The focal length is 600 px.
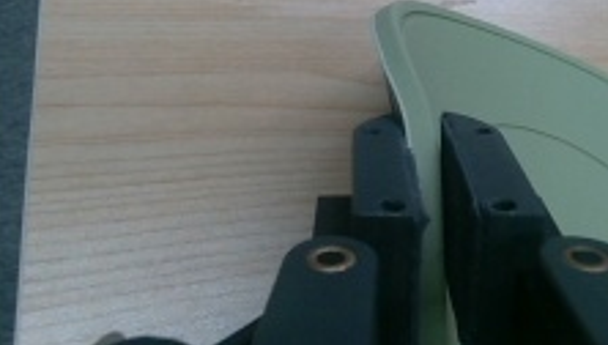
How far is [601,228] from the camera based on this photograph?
0.162m

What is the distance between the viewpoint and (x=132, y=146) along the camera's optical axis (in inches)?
6.32

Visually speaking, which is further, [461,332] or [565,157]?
[565,157]

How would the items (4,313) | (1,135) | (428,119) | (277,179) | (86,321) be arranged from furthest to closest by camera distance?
(1,135)
(4,313)
(277,179)
(86,321)
(428,119)

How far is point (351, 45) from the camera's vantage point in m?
0.188

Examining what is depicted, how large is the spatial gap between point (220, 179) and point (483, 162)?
0.086m

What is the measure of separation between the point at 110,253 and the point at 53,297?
0.049ft

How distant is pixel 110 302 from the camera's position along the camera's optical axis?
14.1 cm

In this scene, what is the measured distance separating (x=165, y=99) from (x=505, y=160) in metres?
0.107

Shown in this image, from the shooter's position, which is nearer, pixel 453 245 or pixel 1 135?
pixel 453 245

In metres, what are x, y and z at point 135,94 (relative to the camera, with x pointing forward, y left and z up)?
(0.168, 0.046, 0.022)

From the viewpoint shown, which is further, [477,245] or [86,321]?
[86,321]

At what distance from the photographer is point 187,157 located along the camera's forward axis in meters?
0.161

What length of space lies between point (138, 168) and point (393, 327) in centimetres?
9.7

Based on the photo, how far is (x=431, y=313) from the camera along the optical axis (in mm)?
89

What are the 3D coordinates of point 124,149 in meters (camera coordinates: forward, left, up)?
(0.160, 0.046, 0.006)

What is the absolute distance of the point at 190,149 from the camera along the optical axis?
162 millimetres

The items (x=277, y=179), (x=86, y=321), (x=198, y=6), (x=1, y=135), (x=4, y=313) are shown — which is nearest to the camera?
(x=86, y=321)

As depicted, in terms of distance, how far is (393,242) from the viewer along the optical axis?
78 millimetres

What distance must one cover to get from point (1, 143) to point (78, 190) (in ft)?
2.643

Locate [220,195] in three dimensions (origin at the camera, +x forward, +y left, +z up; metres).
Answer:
(0.157, 0.021, -0.006)

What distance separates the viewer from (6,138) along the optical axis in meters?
0.873
